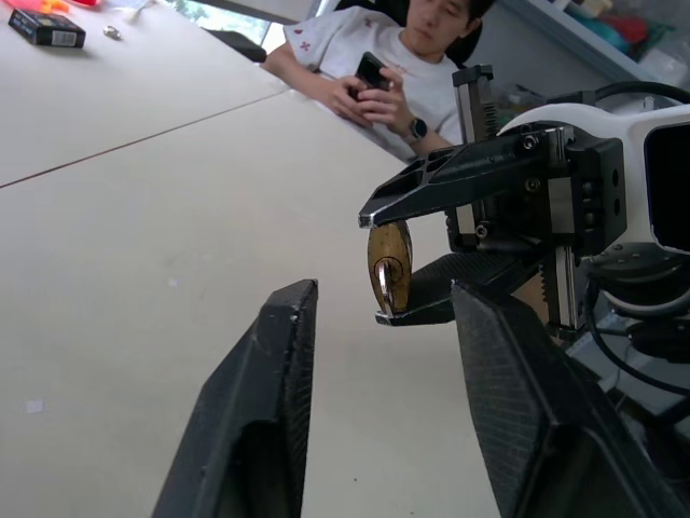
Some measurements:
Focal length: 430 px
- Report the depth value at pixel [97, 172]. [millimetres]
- 284 mm.
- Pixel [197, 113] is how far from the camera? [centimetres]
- 43.3 cm.
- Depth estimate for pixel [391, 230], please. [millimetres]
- 125 mm.
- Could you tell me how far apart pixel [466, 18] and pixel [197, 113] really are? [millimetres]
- 759 mm.
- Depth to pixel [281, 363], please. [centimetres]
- 6.6 cm.
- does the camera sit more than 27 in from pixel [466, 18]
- Yes.
